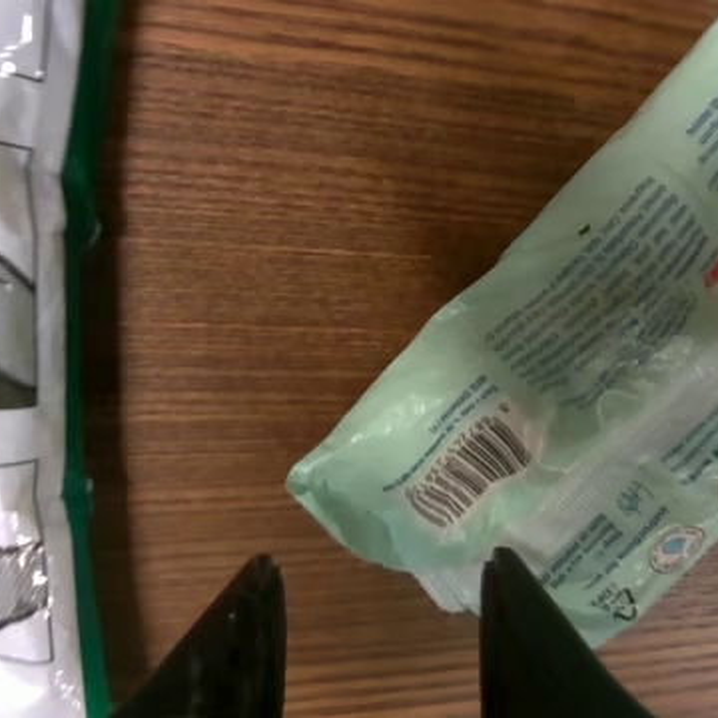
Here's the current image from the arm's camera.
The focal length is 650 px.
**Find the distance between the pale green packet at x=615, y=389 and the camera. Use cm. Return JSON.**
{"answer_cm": 11.9}

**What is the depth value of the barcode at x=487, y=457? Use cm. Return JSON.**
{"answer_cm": 11.9}

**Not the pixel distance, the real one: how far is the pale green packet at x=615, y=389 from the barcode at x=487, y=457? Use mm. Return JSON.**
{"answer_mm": 27}

